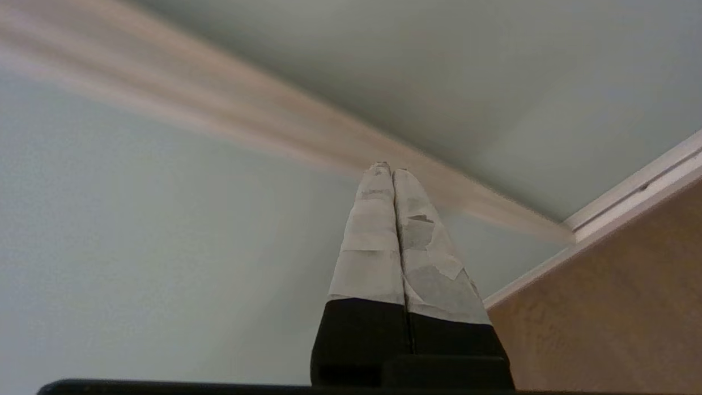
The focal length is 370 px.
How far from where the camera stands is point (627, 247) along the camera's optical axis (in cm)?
68.1

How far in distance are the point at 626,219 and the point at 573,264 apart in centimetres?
13.3

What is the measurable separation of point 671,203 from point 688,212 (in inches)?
1.11

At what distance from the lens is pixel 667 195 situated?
0.626 meters

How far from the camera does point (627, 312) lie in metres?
0.665

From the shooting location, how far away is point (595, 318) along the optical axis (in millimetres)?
692

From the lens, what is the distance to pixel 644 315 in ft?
2.133

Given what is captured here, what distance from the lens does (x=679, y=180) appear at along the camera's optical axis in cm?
60.3

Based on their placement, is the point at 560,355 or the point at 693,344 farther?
the point at 560,355

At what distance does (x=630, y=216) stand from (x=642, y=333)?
0.215 metres

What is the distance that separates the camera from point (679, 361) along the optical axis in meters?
0.613

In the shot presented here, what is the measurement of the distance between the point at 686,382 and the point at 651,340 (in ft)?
0.240

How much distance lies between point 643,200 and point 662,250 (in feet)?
0.367

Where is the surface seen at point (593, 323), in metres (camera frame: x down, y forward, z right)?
(0.244, 0.691, 0.470)

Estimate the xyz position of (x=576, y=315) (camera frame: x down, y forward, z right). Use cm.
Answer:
(23.5, 71.0, 44.9)

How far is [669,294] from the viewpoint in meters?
0.635

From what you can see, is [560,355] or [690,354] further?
[560,355]

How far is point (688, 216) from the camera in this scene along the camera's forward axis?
0.640 metres

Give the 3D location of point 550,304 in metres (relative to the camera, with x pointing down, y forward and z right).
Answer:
(0.221, 0.739, 0.412)

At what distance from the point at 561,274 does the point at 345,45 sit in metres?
0.699
